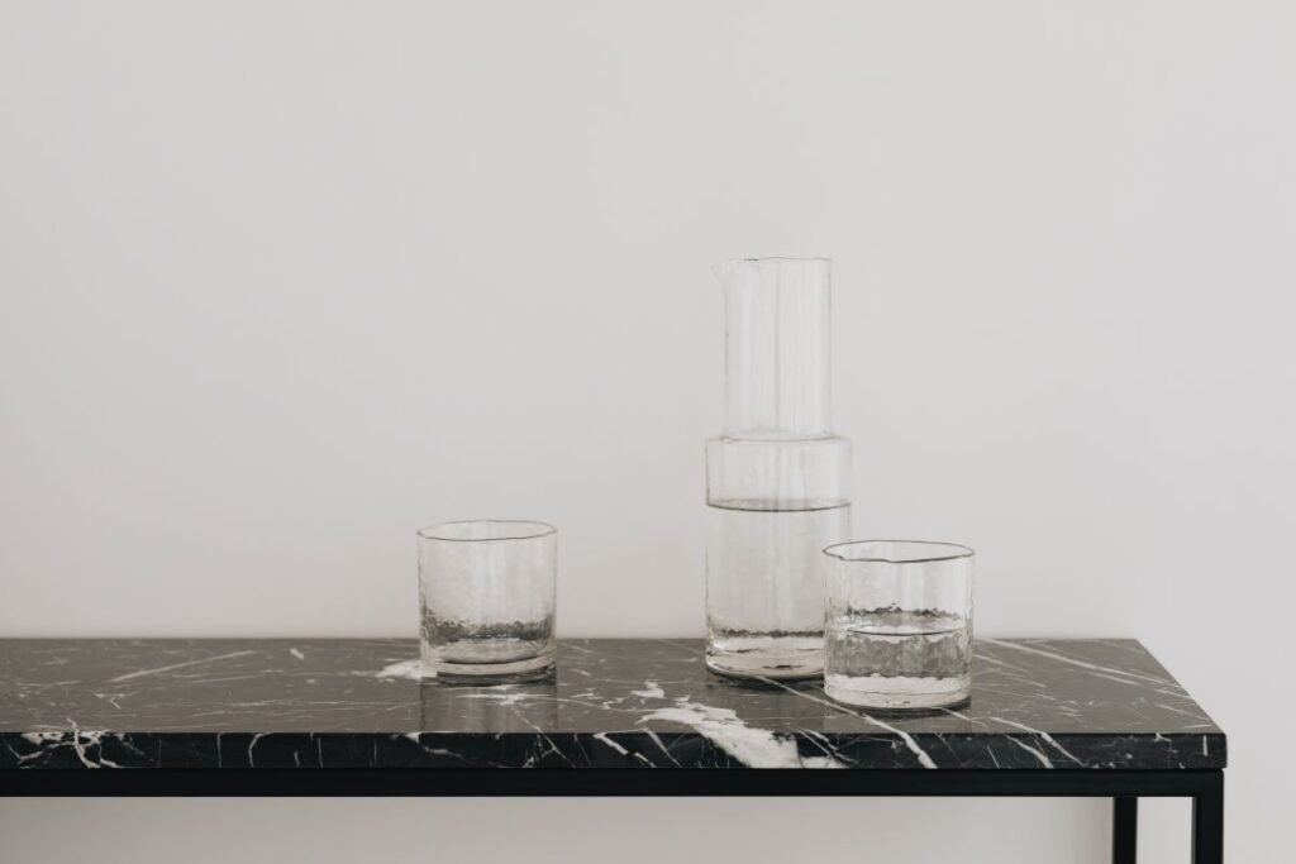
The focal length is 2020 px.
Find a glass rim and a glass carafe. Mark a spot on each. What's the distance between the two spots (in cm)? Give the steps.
Glass rim: at (901, 559), depth ≈ 117.3 cm
Glass carafe: at (772, 472), depth ≈ 118.6 cm
Difference in the image plane ≈ 8.9 cm
Depth difference = 118.6 - 117.3 = 1.3 cm
Distance = √(difference in the image plane² + depth difference²) = √(8.9² + 1.3²) = 9.0 cm
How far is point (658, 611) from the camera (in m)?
1.31
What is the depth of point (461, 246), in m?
1.30
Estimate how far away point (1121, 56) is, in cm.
127.3
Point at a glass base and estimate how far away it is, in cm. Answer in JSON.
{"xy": [897, 691], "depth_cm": 110.1}
